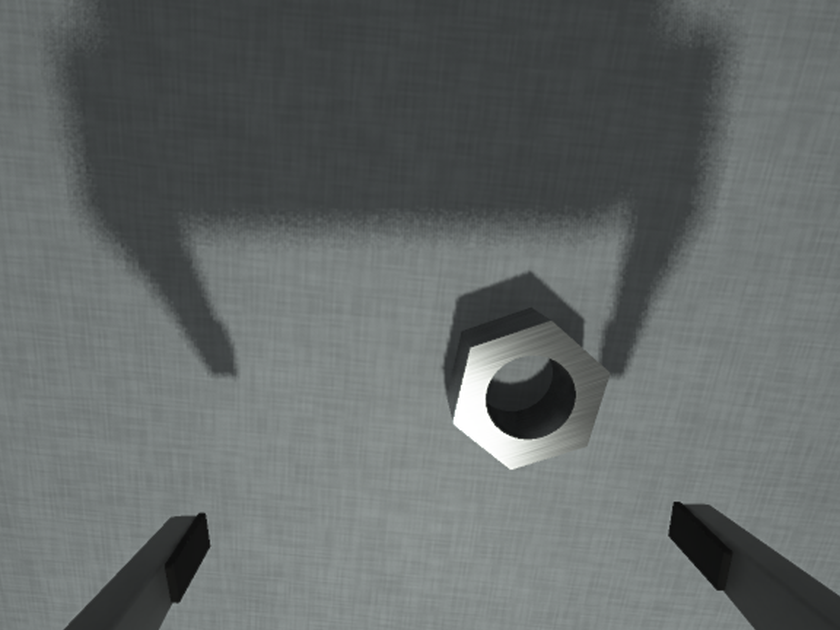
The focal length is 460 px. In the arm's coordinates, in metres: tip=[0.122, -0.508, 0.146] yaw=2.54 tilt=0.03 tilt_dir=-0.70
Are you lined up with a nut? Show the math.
Nut: pixel (541, 420)
Where the gripper would land: (428, 432)
Offset right in the picture ≈ 0.033 m
Offset up in the picture ≈ 0.009 m
Picture right, in the arm's axes = (cos(yaw), sin(yaw)) = (cos(2.54), sin(2.54)) = (-0.824, 0.566)
Picture up, in the arm's axes = (-sin(yaw), cos(yaw)) = (-0.566, -0.824)
Move = offset right * picture right + offset up * picture up = 0.033 * (-0.824, 0.566) + 0.009 * (-0.566, -0.824) = (-0.032, 0.011) m
Goal = tip + move = (0.122, -0.508) + (-0.032, 0.011) = (0.090, -0.497) m
Length of the move = sqrt((-0.032)^2 + 0.011^2) = 0.034 m
Lined up (within 0.02 m)? 0.034 >= 0.02, so no
